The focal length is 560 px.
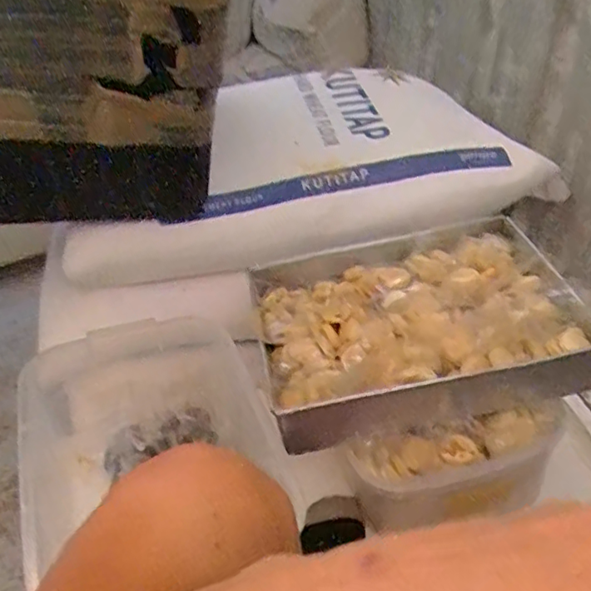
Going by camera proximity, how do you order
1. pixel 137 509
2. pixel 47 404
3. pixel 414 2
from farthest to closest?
pixel 414 2, pixel 47 404, pixel 137 509

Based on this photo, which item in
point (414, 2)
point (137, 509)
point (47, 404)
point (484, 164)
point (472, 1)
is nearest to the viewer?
point (137, 509)

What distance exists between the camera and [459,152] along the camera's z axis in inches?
30.90

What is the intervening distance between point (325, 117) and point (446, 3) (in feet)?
1.30

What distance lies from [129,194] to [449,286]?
423 millimetres

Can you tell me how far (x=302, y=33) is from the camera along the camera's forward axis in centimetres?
132.3

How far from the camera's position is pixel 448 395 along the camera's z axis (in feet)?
1.79

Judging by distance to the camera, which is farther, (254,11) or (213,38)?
(254,11)

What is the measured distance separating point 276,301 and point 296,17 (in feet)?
2.94

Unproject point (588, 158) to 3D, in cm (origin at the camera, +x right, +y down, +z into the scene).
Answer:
(41.1, -19.2, 78.6)

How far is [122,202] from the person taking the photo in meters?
0.75

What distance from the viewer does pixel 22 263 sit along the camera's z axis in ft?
4.16

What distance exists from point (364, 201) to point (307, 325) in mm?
241

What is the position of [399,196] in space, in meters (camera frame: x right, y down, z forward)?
(0.143, -0.136, 0.771)

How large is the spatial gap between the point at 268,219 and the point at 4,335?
1.946ft

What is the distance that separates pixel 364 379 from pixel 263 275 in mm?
184

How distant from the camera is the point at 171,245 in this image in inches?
29.15

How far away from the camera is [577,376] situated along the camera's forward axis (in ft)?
1.81

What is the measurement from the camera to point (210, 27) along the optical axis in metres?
0.55

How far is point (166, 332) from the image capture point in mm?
714

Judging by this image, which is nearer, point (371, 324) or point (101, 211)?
point (371, 324)

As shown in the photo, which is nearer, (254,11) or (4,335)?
(4,335)

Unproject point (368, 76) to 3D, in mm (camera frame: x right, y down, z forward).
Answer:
(124, -373, 952)
